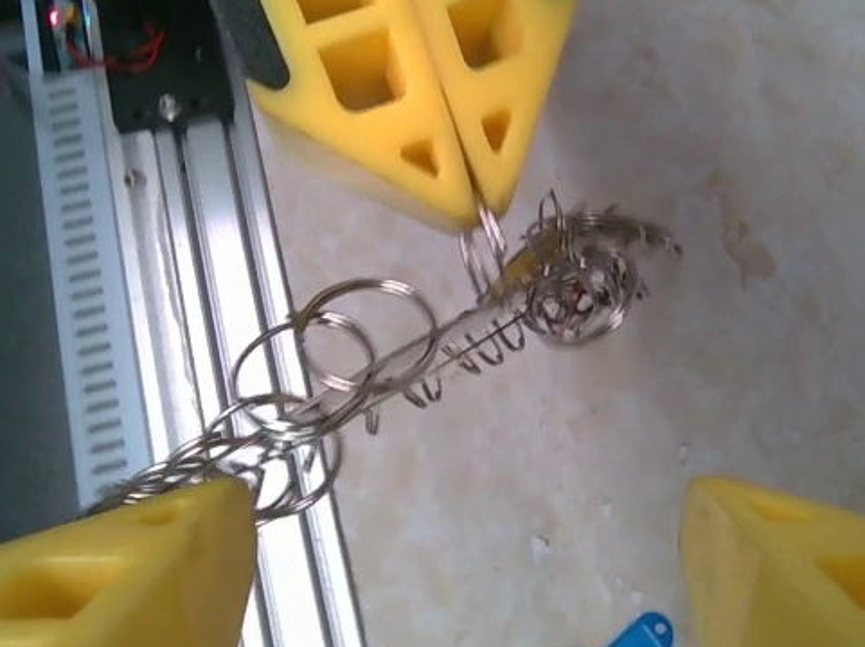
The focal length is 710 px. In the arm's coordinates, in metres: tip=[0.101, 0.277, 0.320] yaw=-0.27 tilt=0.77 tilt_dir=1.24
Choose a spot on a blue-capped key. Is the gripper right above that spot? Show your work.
Blue-capped key: at (635, 642)
Spot straight below the gripper: (435, 489)
Error right in the image ≈ 0.106 m
Error up in the image ≈ -0.079 m
Image right, in the arm's axes = (cos(yaw), sin(yaw)) = (cos(-0.27), sin(-0.27)) = (0.964, -0.267)
Image up, in the arm's axes = (-sin(yaw), cos(yaw)) = (0.267, 0.964)
Move = error right · image right + error up · image up = 0.106 · (0.964, -0.267) + (-0.079) · (0.267, 0.964) = (0.081, -0.104) m
Goal = tip + move = (0.101, 0.277) + (0.081, -0.104) = (0.182, 0.173) m
Length of the move = √(0.081² + (-0.104)²) = 0.132 m
Lined up (within 0.02 m)? 0.132 ≥ 0.02, so no
